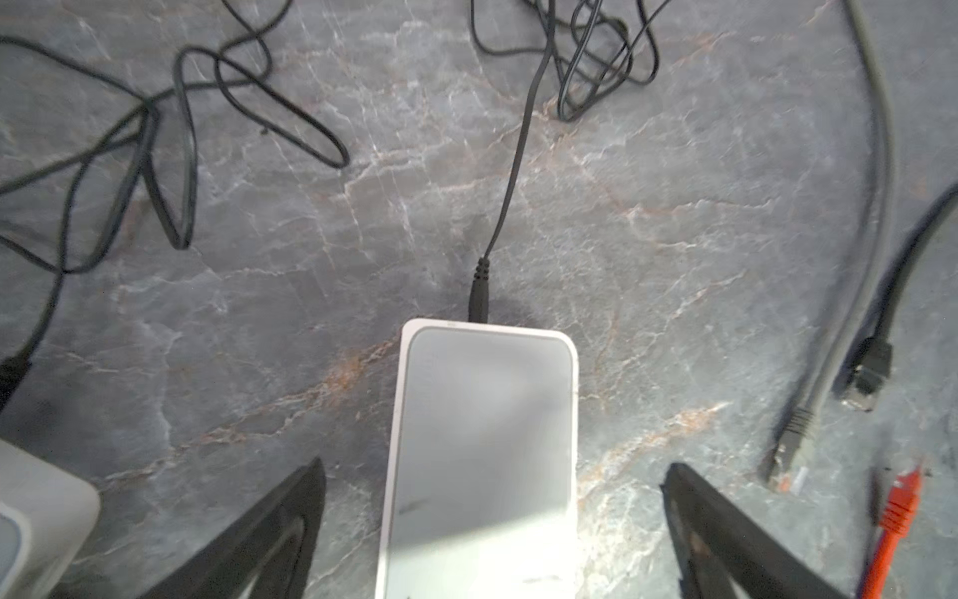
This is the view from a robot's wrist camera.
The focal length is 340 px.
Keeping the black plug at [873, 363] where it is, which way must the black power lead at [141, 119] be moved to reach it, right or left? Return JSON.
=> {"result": "right"}
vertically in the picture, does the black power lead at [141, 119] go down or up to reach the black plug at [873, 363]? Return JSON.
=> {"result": "down"}
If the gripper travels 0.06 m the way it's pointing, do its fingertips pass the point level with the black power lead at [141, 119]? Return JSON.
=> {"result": false}
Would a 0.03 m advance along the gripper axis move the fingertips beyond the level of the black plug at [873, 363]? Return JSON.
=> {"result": false}
